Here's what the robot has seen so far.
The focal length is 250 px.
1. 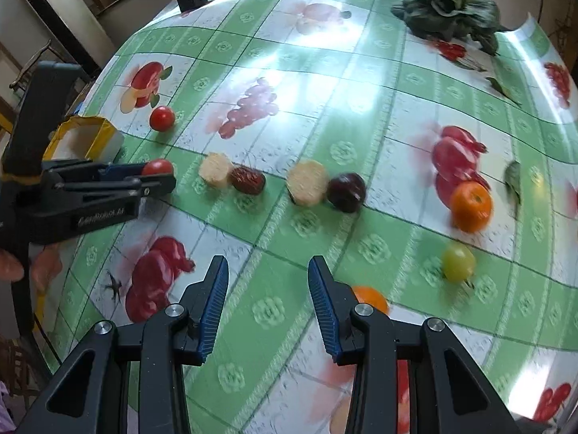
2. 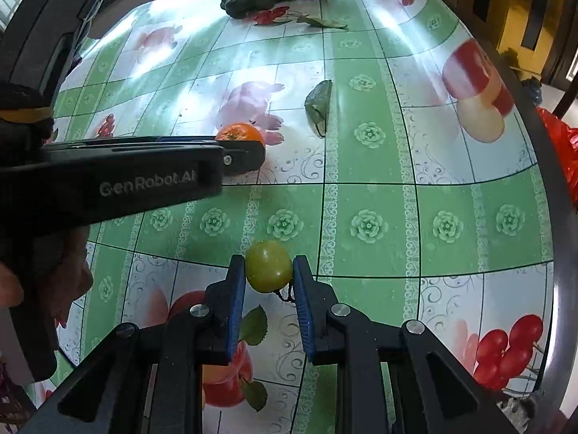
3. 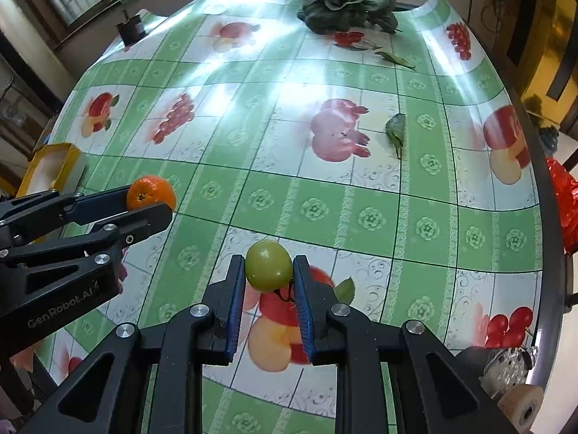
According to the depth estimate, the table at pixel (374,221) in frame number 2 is 137 millimeters from the camera.
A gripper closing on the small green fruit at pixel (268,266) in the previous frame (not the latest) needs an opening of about 22 millimeters.
